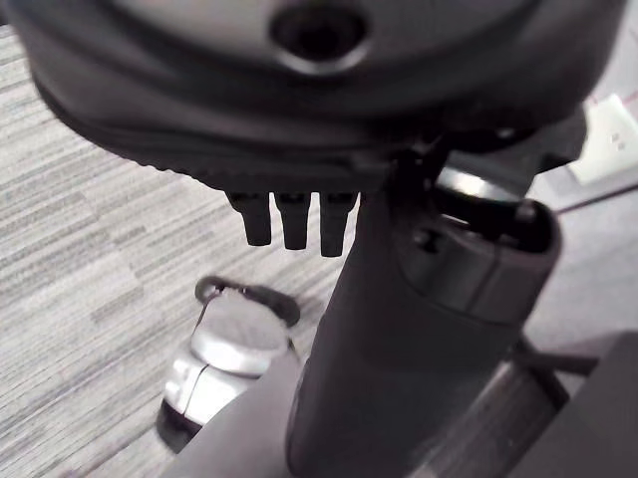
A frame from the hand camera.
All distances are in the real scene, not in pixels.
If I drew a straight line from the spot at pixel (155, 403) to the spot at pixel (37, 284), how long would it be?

0.305 m.

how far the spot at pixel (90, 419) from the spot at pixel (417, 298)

0.700 m.

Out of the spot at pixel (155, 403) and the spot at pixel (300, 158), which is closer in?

The spot at pixel (300, 158).

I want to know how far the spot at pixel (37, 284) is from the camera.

0.550 m.

